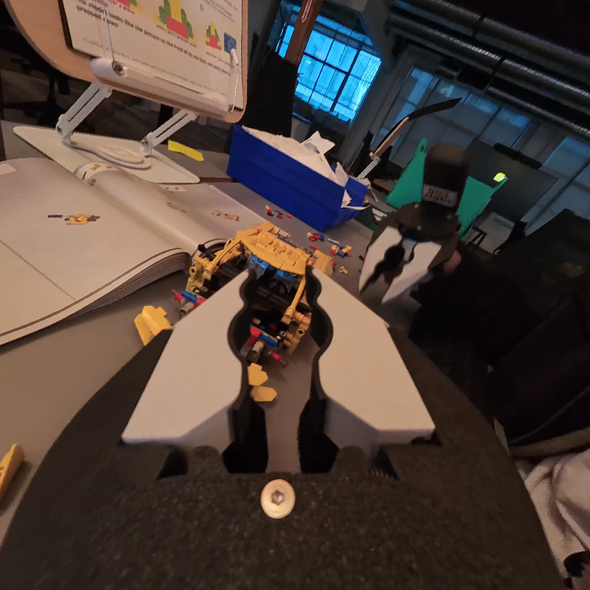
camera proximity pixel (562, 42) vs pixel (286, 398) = Pixel (286, 398).
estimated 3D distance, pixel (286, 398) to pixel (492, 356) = 33.9 centimetres.
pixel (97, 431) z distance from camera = 6.2 centimetres.
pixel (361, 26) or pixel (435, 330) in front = Pixel (435, 330).
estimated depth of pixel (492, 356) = 41.6 centimetres.
